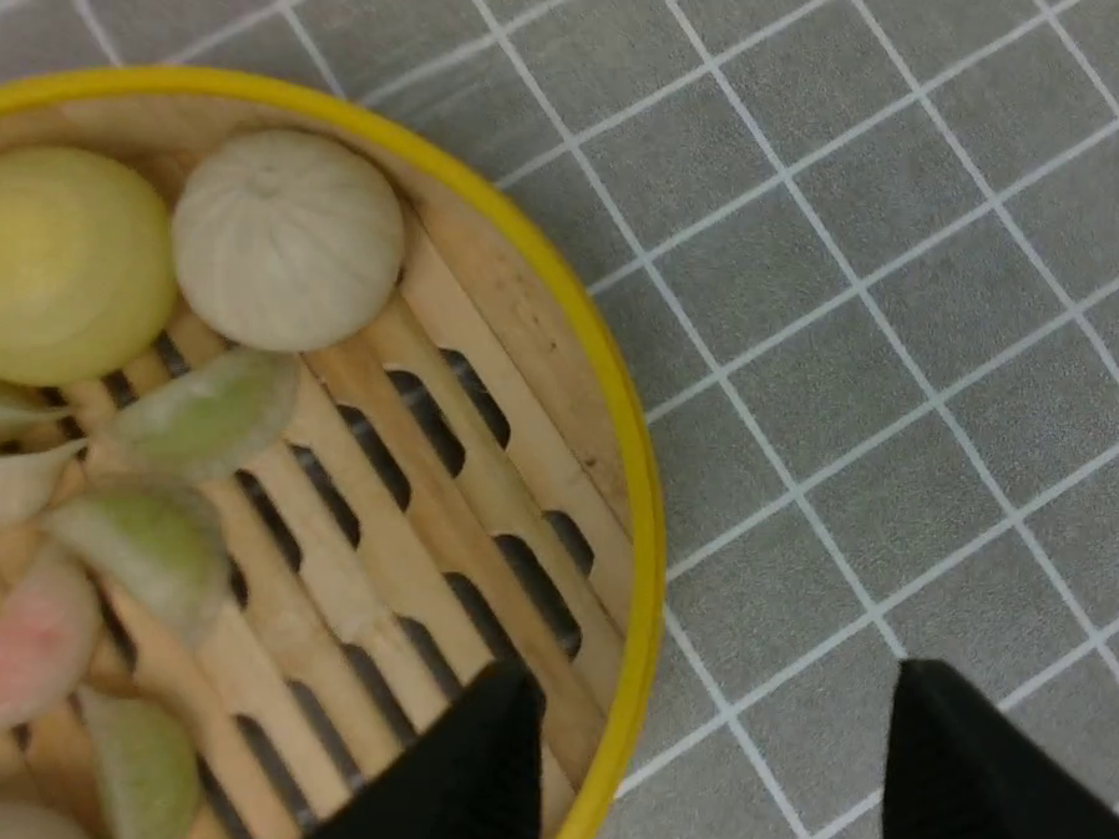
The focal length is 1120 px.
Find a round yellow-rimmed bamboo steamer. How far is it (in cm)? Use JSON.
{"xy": [537, 362], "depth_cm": 26.8}
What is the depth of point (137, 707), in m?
0.25
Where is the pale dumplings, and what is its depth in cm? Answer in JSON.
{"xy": [201, 418], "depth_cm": 25.9}
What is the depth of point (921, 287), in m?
0.31
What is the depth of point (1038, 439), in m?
0.30
